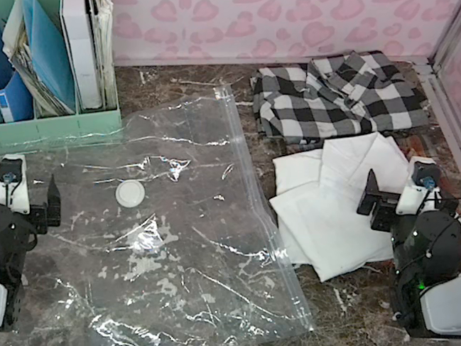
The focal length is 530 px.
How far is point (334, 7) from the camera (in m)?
1.164
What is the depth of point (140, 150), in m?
1.080
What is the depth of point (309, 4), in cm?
116.3
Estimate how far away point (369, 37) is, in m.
1.232
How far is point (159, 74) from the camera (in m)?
1.223
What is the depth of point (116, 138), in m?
1.059
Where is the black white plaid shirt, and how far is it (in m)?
(378, 87), 1.143 m
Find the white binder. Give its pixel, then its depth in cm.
(75, 3), 96.5 cm
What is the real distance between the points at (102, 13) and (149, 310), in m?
0.519
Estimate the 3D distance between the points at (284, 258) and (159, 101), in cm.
45.0
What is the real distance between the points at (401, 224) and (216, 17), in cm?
58.5
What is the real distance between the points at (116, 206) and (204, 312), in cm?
25.3
